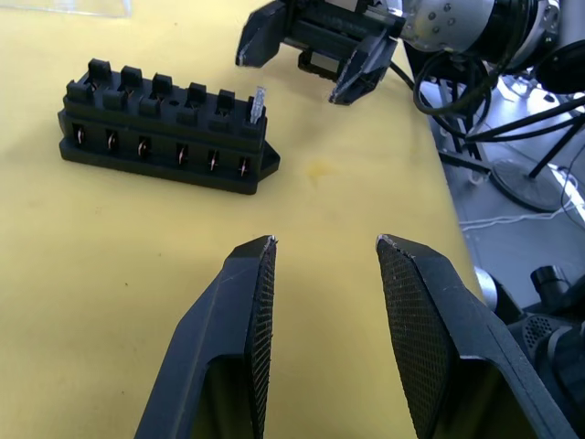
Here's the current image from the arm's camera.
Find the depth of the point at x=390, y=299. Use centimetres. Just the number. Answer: 9.1
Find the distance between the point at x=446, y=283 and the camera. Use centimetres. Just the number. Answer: 7.0
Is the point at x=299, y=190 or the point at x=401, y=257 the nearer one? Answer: point at x=401, y=257
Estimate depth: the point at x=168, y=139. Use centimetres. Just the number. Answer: 17.4
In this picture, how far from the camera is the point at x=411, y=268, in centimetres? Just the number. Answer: 7.6
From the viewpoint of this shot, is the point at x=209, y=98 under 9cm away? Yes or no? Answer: no
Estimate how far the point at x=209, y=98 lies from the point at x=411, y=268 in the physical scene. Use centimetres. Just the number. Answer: 15.1
